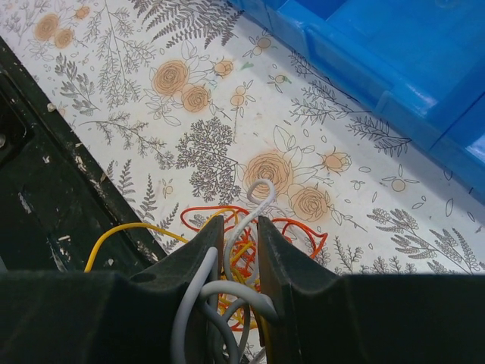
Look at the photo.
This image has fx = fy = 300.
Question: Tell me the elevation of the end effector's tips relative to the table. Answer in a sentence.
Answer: The tool tip's height over the table is 9.0cm.

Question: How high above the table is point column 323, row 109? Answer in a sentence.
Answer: Relative to the table, the height of point column 323, row 109 is 0.0cm.

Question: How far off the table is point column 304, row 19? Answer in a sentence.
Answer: Point column 304, row 19 is 5.5cm above the table.

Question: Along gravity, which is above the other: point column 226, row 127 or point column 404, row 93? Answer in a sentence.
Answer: The one that's higher is point column 404, row 93.

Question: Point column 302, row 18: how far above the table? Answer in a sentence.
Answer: Relative to the table, the height of point column 302, row 18 is 5.5cm.

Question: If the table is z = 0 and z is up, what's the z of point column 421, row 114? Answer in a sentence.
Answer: Relative to the table, the height of point column 421, row 114 is 5.5cm.

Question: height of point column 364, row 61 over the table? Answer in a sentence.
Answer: Point column 364, row 61 is 5.4cm above the table.

